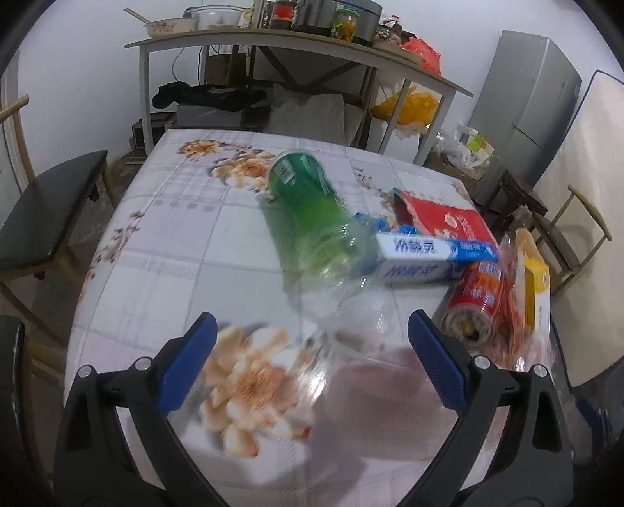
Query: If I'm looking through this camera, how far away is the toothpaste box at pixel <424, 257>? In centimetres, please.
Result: Roughly 22.4 cm.
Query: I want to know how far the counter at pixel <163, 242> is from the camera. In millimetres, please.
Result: The depth is 224 mm.
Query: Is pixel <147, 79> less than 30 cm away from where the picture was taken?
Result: No
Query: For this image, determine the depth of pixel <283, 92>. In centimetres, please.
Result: Its depth is about 107.4 cm.
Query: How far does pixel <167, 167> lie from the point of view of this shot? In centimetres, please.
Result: Close to 32.4 cm.
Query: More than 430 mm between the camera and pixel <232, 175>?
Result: No
